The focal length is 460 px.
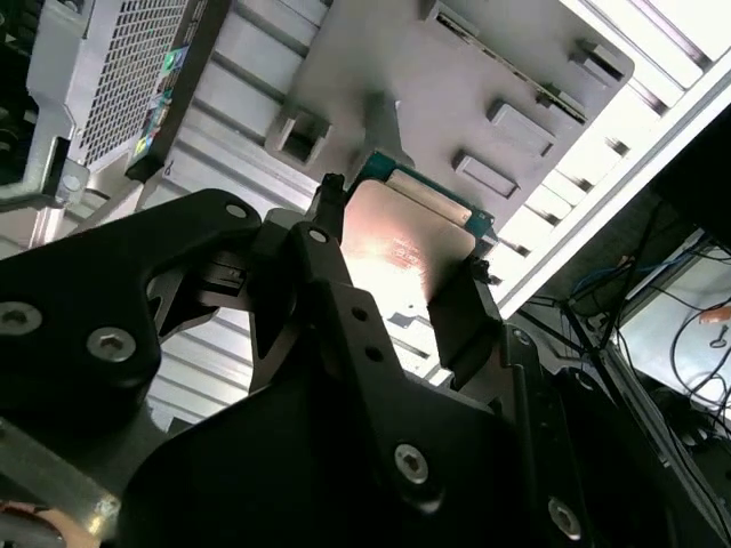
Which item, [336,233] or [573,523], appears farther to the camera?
[336,233]

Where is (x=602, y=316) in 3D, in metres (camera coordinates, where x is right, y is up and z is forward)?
(0.768, -0.144, 1.447)

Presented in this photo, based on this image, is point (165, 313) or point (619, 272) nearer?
point (165, 313)

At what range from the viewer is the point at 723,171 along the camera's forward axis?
109.7 centimetres

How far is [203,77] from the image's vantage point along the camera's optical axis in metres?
0.352

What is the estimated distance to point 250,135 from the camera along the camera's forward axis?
1.236 ft

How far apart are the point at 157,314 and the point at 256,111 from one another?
31.4cm

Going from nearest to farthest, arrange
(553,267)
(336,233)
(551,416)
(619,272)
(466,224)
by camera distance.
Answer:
(551,416) < (336,233) < (466,224) < (553,267) < (619,272)

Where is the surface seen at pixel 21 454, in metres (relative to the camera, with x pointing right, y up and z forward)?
(-0.043, -0.023, 0.056)

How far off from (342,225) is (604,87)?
12.54 inches

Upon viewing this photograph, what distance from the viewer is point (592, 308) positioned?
56.43 inches

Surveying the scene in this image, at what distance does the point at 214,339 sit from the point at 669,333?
1442 mm

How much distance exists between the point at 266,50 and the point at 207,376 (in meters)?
0.364

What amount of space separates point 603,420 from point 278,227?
8.8 cm

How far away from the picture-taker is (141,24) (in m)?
0.229

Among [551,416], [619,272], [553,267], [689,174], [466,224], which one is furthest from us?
[619,272]

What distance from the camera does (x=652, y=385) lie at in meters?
1.623

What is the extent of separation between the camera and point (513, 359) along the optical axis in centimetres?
10.5

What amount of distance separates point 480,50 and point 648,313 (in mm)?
1311

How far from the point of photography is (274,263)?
4.11 inches

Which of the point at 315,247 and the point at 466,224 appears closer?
the point at 315,247

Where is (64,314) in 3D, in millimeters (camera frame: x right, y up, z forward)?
(-42, -6, 63)

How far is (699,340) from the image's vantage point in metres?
1.414
